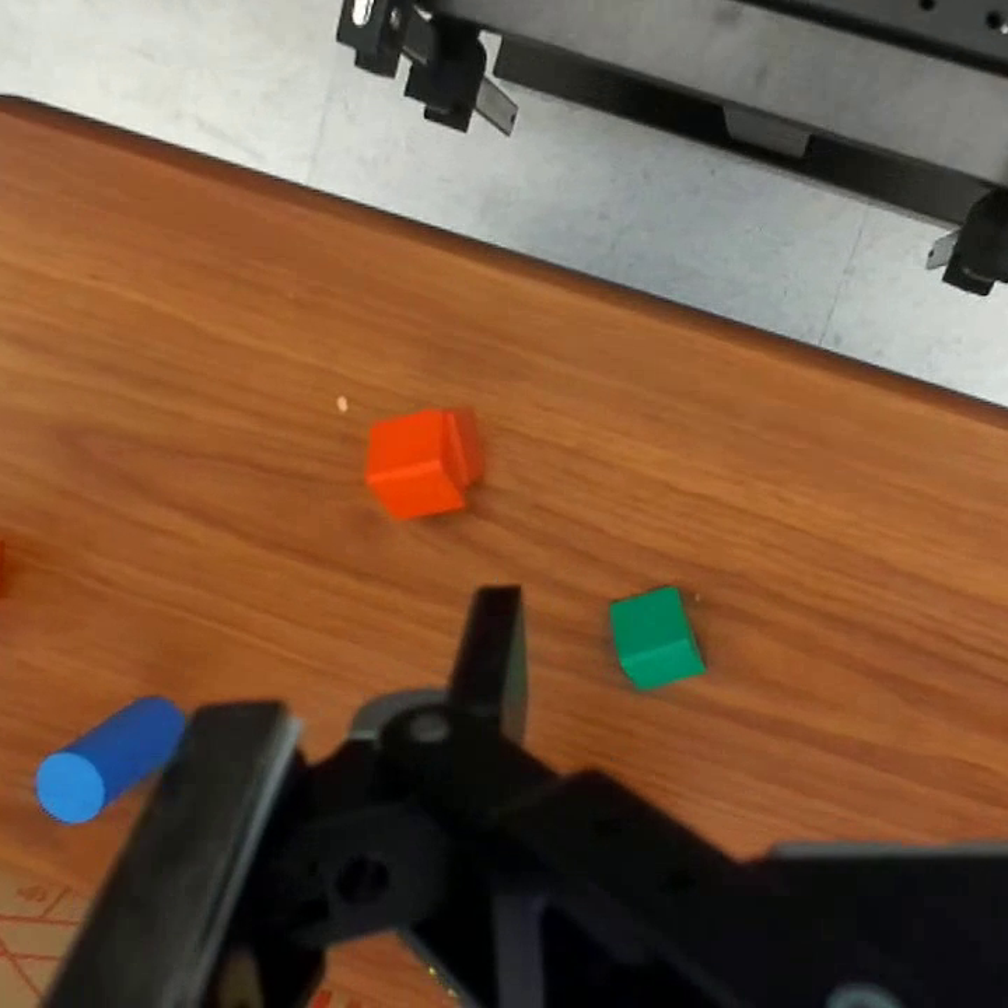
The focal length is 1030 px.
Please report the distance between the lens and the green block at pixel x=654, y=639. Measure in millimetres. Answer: 406mm
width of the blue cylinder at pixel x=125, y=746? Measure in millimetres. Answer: 27mm
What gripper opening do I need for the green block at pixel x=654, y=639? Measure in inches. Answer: 1.2in
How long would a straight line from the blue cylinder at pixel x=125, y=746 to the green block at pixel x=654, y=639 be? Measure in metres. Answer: 0.220m
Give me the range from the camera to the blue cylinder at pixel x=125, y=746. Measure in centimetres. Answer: 41.8cm
